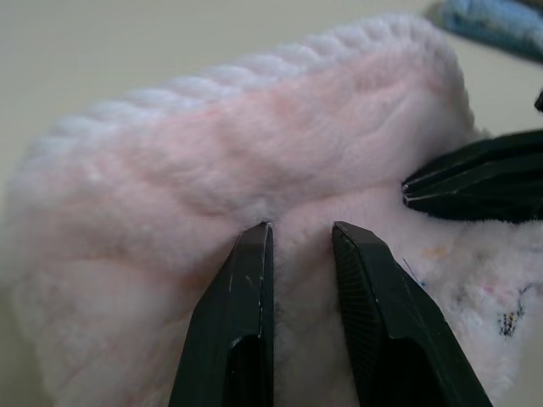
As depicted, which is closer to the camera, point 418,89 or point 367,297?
point 367,297

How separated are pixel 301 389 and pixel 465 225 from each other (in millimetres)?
91

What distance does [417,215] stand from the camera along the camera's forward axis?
13.1cm

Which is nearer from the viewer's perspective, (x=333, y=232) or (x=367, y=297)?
(x=367, y=297)

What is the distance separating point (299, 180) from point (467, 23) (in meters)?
0.33

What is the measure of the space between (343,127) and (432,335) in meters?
0.07

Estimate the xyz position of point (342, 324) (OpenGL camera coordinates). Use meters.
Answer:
(0.018, -0.031, -0.086)

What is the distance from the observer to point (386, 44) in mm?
113

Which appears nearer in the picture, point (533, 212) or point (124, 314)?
point (124, 314)

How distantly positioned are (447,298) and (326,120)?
0.07m

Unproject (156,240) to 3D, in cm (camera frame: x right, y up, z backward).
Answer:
(-2.7, -0.8, -8.0)

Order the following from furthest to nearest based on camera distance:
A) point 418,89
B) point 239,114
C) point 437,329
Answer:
point 418,89 > point 239,114 > point 437,329

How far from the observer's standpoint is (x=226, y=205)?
9.2 cm

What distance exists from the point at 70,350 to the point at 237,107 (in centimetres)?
6.9

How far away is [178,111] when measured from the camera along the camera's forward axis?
0.09 m

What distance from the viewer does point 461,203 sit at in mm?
128

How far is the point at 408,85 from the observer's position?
0.393 ft

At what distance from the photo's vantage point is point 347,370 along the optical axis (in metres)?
0.08

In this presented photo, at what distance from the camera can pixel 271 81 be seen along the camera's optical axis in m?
0.09

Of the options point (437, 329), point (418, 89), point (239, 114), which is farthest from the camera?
point (418, 89)

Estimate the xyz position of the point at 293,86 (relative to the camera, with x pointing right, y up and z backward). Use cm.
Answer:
(0.6, 3.3, -9.3)

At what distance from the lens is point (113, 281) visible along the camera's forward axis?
0.252 feet

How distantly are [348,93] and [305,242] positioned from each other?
4.9cm
